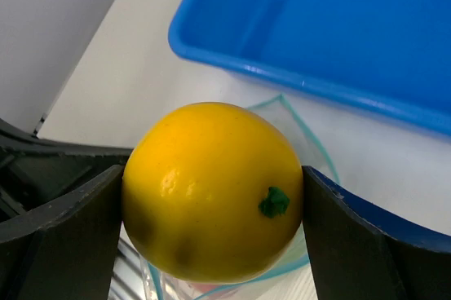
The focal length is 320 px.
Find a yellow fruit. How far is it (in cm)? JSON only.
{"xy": [201, 173], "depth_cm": 11.1}
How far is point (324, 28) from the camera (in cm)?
44.9
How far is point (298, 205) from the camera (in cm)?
12.9
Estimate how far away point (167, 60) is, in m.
0.560
